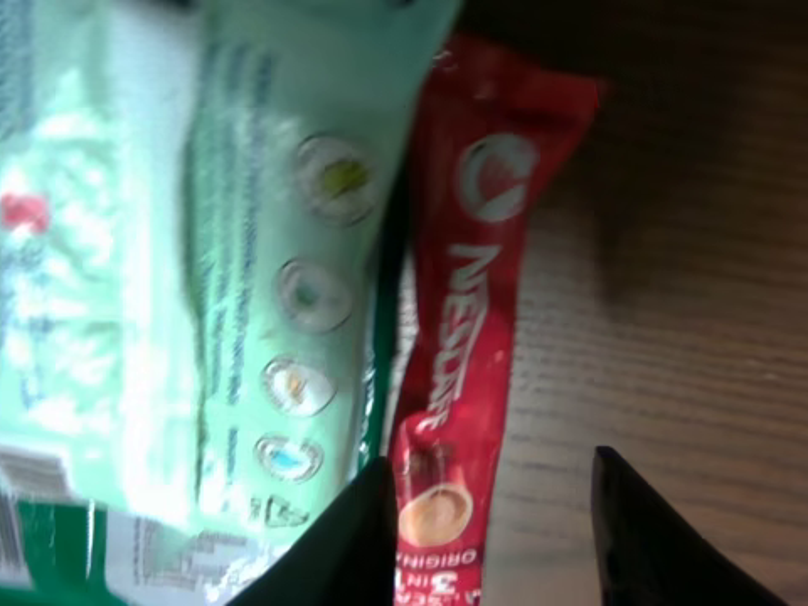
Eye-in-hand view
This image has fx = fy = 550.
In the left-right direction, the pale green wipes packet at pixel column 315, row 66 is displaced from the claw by 0.02 m to the left.
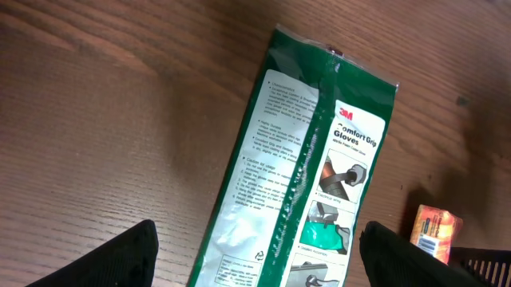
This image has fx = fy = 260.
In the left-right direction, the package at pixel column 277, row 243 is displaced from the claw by 0.02 m to the right.
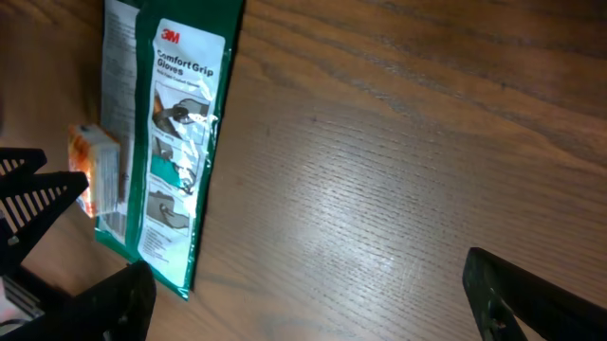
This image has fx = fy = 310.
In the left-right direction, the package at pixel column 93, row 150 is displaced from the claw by 0.18 m to the left.
